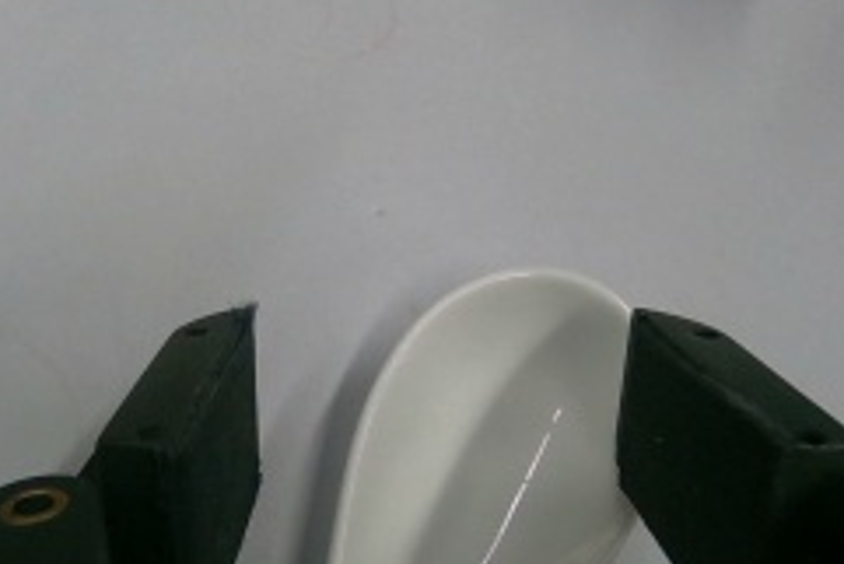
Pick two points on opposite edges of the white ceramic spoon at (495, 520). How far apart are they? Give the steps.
Real size ≈ 3.8 cm
Opposite edges: (345, 487), (618, 547)
Apparent size = √((618 - 345)² + (547 - 487)²) = 280 px
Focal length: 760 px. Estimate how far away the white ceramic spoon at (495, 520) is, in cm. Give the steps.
Distance = focal length · real size / apparent size = 760 · 3.8 / 280 = 10.3 cm
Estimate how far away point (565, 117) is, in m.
0.17
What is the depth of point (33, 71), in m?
0.15
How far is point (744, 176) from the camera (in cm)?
17.3
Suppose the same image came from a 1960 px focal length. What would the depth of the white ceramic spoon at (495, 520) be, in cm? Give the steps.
Distance = focal length · real size / apparent size = 1960 · 3.8 / 280 = 26.6 cm
